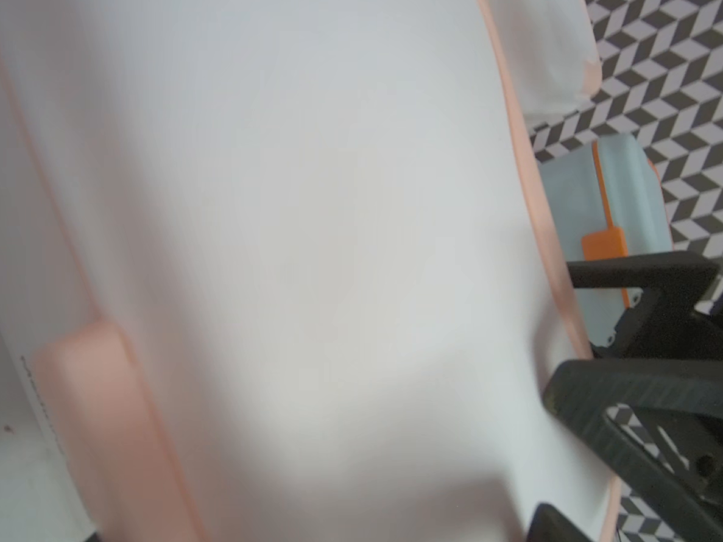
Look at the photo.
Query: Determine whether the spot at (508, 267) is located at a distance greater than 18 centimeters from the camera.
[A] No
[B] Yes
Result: [A] No
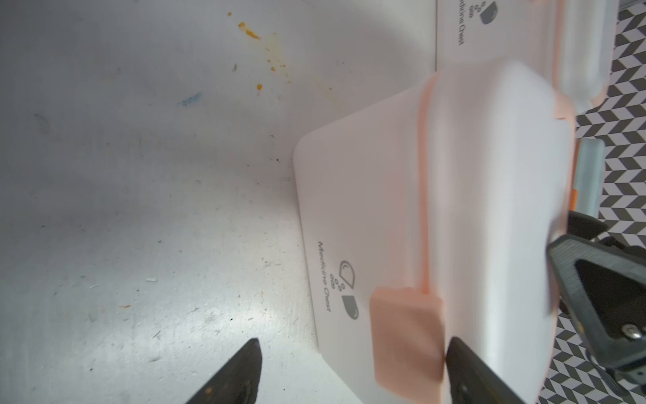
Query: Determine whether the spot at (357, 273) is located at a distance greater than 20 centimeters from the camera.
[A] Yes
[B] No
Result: [B] No
